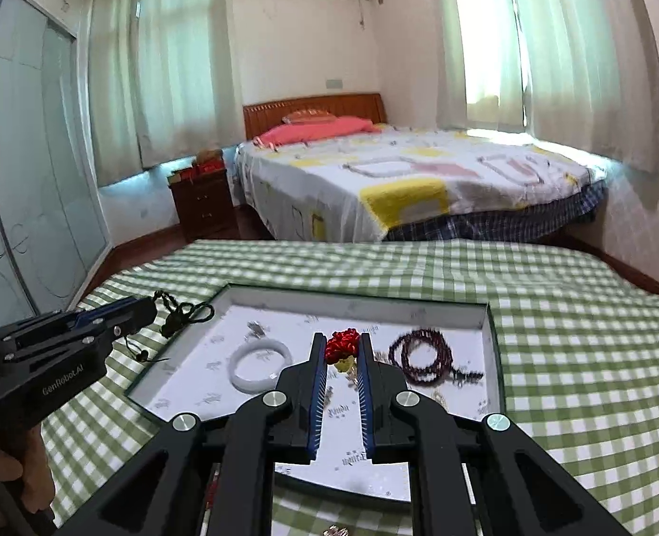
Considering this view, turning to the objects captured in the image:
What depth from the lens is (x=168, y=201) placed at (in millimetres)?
2235

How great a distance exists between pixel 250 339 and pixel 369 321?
14.1cm

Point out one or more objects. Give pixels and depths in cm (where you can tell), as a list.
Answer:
- gourd pendant (174, 320)
- tablecloth (580, 344): 23.3 cm
- dark red bead bracelet (421, 358)
- red knot charm (342, 344): 11.9 cm
- tray (357, 299): 32.9 cm
- white jade bangle (260, 365)

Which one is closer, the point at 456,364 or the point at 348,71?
the point at 456,364

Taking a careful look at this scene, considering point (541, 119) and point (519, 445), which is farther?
point (541, 119)

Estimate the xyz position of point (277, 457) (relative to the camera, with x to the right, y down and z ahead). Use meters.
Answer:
(-0.014, 0.049, 0.063)

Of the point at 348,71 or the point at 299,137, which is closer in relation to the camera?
the point at 299,137

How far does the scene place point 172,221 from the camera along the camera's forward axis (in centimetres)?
232.3

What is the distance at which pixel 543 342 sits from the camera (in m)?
0.254

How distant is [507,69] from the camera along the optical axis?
46.81 inches

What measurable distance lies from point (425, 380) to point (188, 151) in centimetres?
247.9

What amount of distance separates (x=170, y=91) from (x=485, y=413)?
104.50 inches

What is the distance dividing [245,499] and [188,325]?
0.316 metres

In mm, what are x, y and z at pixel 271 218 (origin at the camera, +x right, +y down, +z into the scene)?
(-289, -243, 1414)

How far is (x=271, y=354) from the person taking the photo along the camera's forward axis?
30.6cm

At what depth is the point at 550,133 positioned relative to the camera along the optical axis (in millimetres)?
1144

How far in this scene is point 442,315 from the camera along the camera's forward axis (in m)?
0.299

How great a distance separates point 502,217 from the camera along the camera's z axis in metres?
0.729
